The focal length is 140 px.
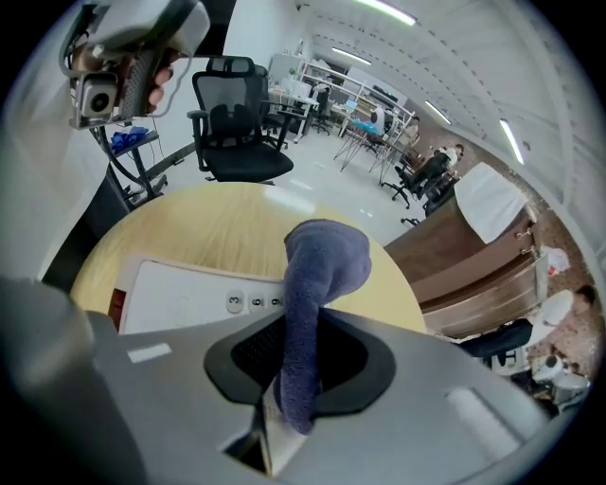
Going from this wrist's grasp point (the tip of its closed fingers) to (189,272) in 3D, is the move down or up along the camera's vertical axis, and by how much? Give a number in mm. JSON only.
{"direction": "up", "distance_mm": 22}

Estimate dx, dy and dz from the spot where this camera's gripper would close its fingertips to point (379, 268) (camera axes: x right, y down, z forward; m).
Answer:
(0.142, 0.005, 0.131)

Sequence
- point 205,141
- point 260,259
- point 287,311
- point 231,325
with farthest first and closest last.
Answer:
point 205,141
point 260,259
point 287,311
point 231,325

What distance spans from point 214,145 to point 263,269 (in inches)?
42.03

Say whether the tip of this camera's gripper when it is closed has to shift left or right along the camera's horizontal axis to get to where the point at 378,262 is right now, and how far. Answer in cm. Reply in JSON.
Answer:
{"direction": "right", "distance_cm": 14.3}

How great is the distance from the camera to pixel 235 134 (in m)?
0.827

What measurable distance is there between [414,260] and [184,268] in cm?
84.7

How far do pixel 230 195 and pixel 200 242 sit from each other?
0.099 metres

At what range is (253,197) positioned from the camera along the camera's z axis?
0.778 ft

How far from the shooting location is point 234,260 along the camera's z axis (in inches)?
6.58

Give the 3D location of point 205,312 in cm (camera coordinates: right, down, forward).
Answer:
(-7.9, 6.0, 9.2)

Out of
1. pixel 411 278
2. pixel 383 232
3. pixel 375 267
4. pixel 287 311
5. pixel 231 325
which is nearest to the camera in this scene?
pixel 231 325

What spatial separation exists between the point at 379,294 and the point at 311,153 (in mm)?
2469

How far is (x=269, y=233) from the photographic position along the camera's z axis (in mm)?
207

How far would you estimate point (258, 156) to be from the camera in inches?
31.40

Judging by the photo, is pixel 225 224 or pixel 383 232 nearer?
pixel 225 224

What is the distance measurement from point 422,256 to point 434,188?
2.102 metres

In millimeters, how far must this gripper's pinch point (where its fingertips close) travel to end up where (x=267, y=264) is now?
86

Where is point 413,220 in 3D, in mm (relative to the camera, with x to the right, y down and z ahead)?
(1765, -271, 1978)

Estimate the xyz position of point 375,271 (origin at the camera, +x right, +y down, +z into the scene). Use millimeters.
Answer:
(124, 61, 231)

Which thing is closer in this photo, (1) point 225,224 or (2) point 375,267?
(1) point 225,224

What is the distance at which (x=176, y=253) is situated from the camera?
145 mm

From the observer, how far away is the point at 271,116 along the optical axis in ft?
4.681

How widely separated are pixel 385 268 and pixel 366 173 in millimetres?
2739

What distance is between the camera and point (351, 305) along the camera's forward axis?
183mm

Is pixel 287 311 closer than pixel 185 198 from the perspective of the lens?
Yes

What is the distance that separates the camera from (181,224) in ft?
0.546
